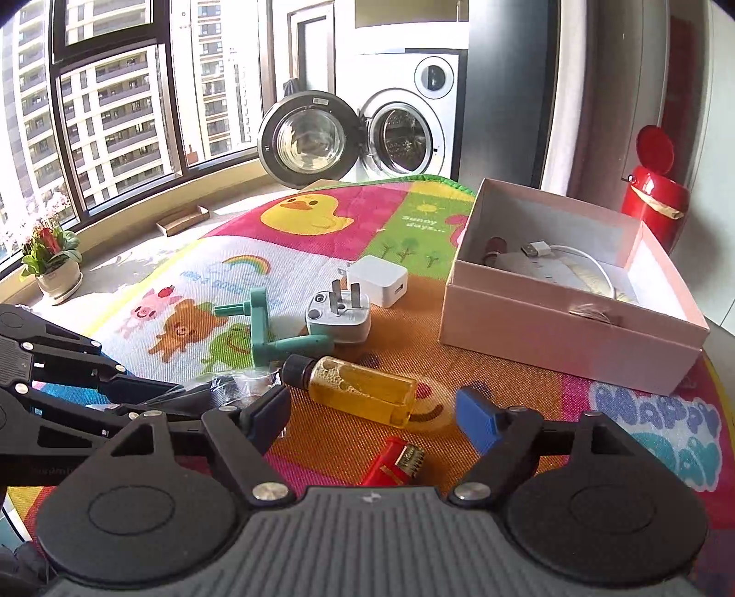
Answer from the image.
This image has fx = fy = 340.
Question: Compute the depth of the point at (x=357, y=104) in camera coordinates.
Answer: 145.9 cm

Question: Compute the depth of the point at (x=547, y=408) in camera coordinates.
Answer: 19.7 cm

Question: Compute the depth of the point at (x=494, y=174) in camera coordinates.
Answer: 118.5 cm

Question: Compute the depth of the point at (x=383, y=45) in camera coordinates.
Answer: 120.3 cm

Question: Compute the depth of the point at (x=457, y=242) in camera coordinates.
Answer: 36.4 cm

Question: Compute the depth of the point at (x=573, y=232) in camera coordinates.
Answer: 32.9 cm

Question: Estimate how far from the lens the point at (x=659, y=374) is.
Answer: 18.0 cm

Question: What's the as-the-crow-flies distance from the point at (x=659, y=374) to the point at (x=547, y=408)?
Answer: 9.6 cm

